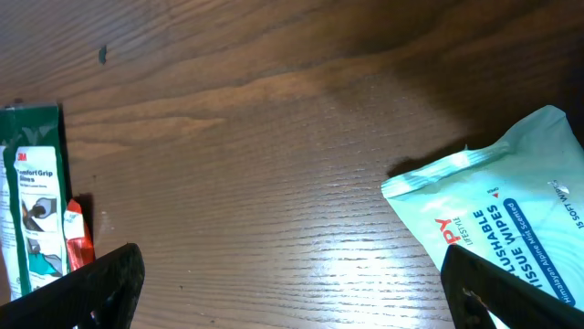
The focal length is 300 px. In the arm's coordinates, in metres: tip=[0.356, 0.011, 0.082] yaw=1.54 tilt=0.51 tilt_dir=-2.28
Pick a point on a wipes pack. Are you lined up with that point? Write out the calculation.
Wipes pack: pixel (491, 200)
Spot straight below the gripper: (352, 204)
Error right in the picture ≈ 0.068 m
Error up in the picture ≈ 0.014 m
Picture right, in the arm's axes = (cos(yaw), sin(yaw)) = (cos(1.54), sin(1.54)) = (0.031, 1.000)
Picture up, in the arm's axes = (-sin(yaw), cos(yaw)) = (-1.000, 0.031)
Move = error right × picture right + error up × picture up = 0.068 × (0.031, 1.000) + 0.014 × (-1.000, 0.031) = (-0.012, 0.068) m
Target = tip + move = (0.356, 0.011) + (-0.012, 0.068) = (0.344, 0.079) m
Distance to move = √((-0.012)² + 0.068²) = 0.069 m
Lined up (within 0.02 m)? 0.069 ≥ 0.02, so no
